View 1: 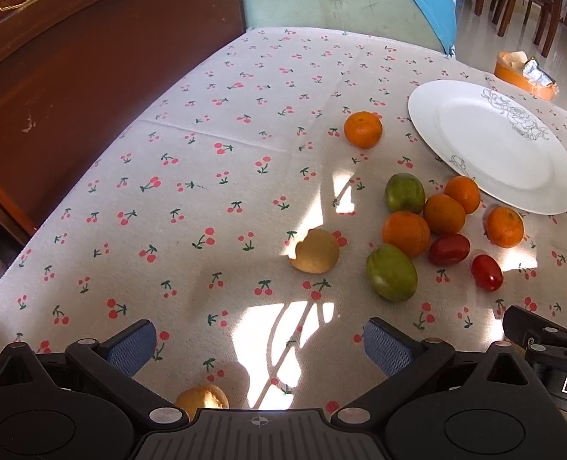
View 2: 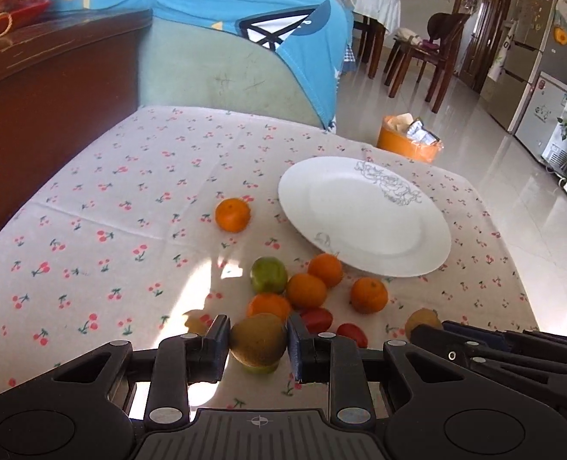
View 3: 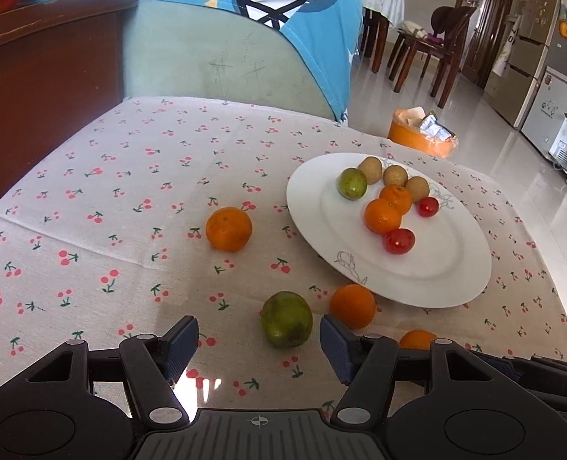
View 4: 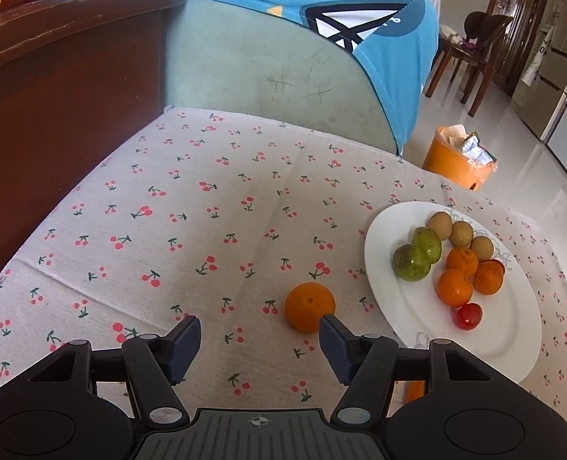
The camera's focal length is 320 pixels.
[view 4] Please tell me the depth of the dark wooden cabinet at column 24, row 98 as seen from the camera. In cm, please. 16.3cm
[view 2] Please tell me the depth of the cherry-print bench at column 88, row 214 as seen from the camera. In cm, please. 27.3cm
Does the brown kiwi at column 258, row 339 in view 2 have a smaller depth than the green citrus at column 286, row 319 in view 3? yes
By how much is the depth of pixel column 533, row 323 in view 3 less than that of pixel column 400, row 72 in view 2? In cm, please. 174.1cm
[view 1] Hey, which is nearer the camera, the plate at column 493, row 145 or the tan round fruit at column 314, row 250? the tan round fruit
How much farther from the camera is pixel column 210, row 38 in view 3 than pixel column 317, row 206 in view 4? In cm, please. 5.5cm
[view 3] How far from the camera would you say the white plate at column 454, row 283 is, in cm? 23.3cm
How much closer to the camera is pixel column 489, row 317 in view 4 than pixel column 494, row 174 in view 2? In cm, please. 128.4cm
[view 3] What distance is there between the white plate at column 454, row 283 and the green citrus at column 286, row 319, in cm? 15.0cm
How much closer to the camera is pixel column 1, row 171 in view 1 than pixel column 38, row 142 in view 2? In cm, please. 8.3cm
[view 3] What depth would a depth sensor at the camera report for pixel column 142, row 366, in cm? 7.7cm
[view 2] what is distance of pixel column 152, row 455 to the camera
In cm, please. 4.5cm
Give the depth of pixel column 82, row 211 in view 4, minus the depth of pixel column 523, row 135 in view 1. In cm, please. -4.8cm
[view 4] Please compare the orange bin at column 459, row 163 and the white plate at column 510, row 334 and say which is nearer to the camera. the white plate
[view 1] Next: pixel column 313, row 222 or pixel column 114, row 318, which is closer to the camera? pixel column 114, row 318
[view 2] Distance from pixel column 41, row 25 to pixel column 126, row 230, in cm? 35.5cm
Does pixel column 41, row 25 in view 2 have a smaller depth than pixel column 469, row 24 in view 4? yes
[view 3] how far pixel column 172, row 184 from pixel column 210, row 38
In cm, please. 22.7cm
